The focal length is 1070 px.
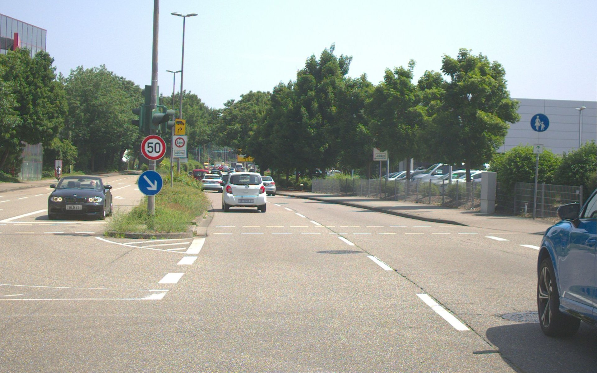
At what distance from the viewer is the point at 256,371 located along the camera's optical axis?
7979 mm

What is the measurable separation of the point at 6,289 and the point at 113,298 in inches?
68.0

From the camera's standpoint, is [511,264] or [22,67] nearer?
[511,264]

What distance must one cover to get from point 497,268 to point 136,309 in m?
6.75

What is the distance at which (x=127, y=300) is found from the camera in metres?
12.2

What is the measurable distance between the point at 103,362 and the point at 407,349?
99.9 inches

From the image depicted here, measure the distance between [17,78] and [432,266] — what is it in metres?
66.6

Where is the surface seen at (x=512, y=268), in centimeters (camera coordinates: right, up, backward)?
(329, -130, -1624)

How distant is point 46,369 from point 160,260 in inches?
379

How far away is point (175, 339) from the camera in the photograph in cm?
948

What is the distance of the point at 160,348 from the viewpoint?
8.91 m

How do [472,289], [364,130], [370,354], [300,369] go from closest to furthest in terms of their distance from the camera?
[300,369] → [370,354] → [472,289] → [364,130]

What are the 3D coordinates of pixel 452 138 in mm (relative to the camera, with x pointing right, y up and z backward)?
(6464, 1828, -44167)

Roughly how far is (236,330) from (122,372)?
2216mm

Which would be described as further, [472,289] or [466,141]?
[466,141]

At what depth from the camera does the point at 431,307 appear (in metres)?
11.7

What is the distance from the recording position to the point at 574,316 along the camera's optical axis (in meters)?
8.95

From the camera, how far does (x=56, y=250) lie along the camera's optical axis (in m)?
19.8

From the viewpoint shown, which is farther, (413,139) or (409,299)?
(413,139)

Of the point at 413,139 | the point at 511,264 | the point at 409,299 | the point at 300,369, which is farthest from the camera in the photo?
the point at 413,139

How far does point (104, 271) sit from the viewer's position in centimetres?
1573

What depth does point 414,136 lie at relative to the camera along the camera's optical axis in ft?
183

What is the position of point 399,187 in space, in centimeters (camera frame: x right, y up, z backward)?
(582, -28, -6020)
